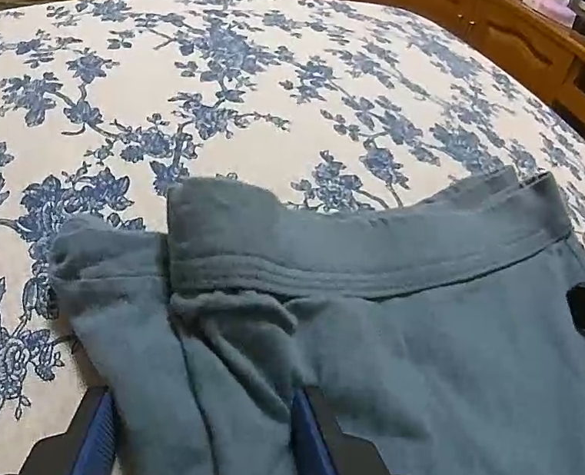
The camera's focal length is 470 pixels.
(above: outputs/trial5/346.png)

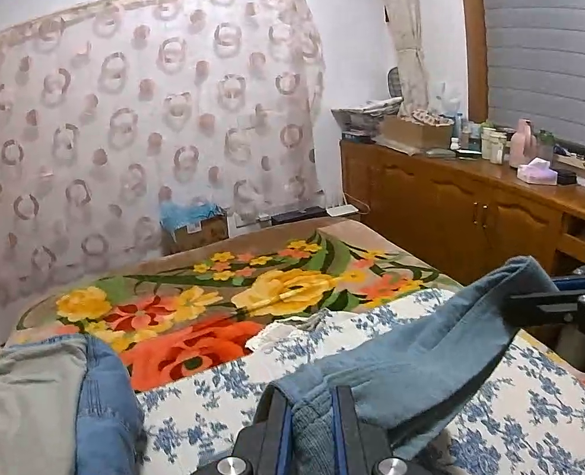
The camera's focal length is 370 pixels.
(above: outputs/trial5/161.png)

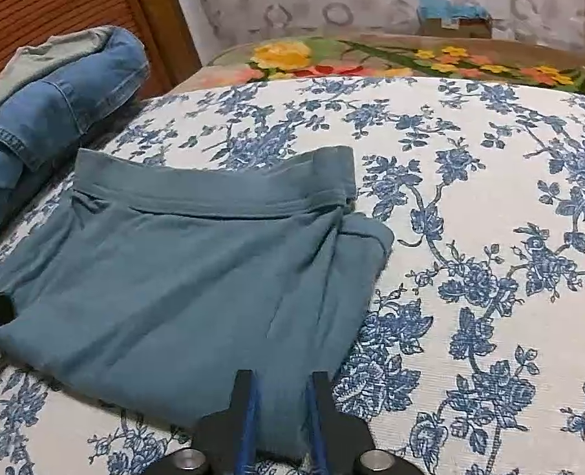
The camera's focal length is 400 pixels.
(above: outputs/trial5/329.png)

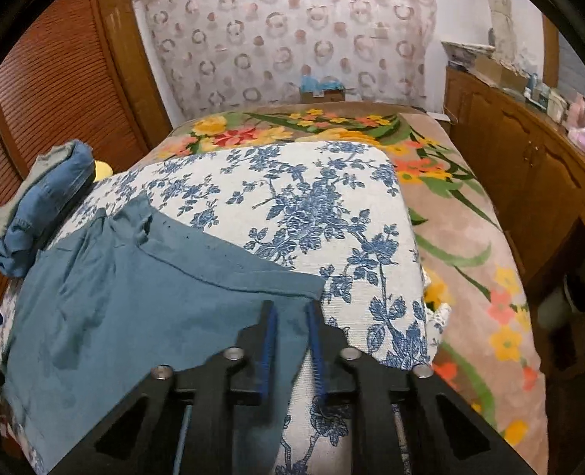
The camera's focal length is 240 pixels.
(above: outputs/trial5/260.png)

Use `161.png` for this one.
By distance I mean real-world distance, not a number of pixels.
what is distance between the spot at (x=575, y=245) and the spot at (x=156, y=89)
That's roughly 201.2 cm.
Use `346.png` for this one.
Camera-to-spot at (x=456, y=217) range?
I'd estimate 18.8 cm.
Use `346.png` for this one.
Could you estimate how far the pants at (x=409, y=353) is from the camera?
14.0 cm from the camera.
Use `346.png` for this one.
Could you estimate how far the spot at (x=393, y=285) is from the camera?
15.6 cm or so.
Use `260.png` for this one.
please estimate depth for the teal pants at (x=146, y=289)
Looks like 14.3 cm.
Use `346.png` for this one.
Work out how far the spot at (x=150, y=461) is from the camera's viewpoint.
Its depth is about 9.9 cm.
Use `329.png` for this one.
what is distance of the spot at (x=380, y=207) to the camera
21.3 cm, roughly.
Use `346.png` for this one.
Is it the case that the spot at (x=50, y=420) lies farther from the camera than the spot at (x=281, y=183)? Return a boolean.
False
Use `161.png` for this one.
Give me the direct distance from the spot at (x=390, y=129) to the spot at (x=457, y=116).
Straight line: 38.3 cm.
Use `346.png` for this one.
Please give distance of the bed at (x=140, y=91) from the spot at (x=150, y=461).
I'd say 18.9 cm.
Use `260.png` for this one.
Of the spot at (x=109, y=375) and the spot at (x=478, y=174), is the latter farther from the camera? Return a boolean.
True
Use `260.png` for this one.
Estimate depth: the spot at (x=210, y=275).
That's 14.5 cm.
